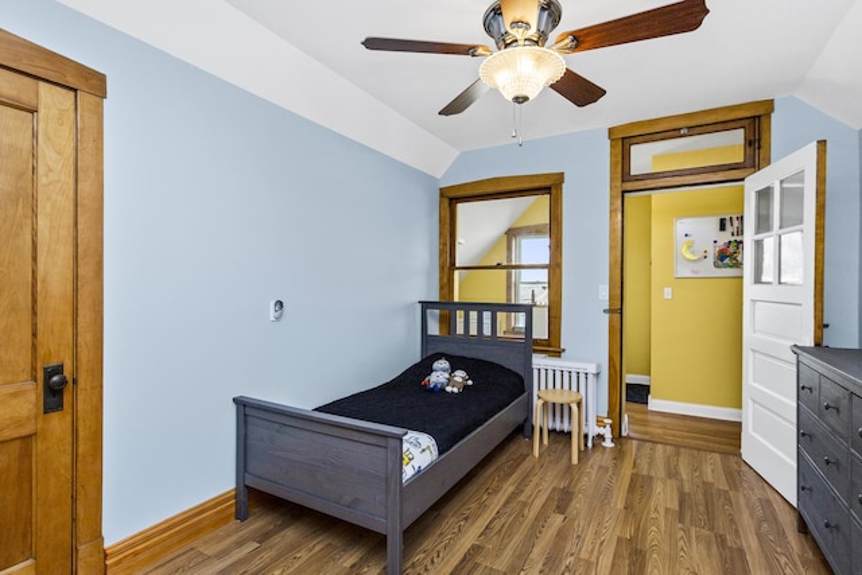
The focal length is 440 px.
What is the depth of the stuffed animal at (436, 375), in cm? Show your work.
Edge pixels: (445, 358), (427, 390)
True span ≈ 26.0 cm
Span in pixels = √((445 − 427)² + (390 − 358)²) = 37 px
Distance = focal length × true span ÷ span in pixels = 440 × 26.0 ÷ 37 = 309.2 cm
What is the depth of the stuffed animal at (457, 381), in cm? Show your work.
Edge pixels: (445, 390), (468, 375)
True span ≈ 19.3 cm
Span in pixels = √((468 − 445)² + (390 − 375)²) = 27 px
Distance = focal length × true span ÷ span in pixels = 440 × 19.3 ÷ 27 = 314.5 cm
